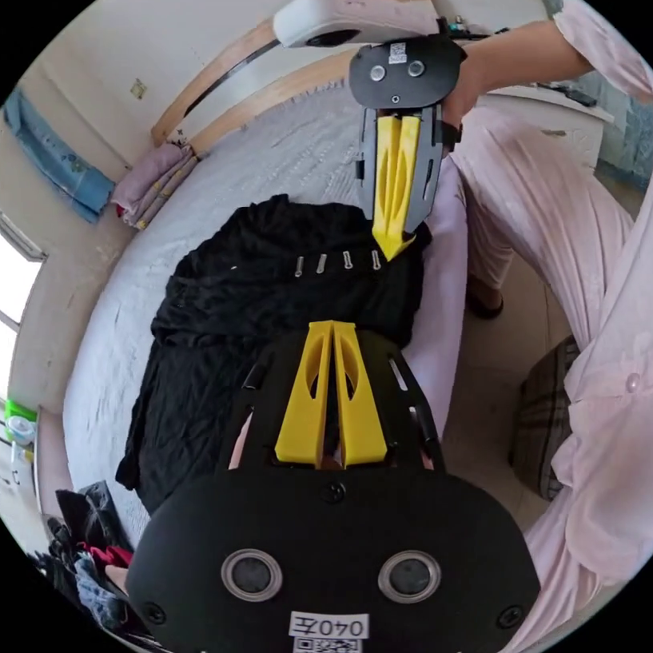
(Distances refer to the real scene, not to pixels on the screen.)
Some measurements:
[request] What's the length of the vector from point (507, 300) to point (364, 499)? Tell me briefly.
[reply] Estimated: 89.9 cm.
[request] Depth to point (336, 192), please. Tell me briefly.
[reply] Somewhere near 36.0 cm.
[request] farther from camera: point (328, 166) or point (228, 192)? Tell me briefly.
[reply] Point (228, 192) is more distant.
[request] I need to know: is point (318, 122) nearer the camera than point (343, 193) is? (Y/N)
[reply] N
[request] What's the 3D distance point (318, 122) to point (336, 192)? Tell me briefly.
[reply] ~56.3 cm
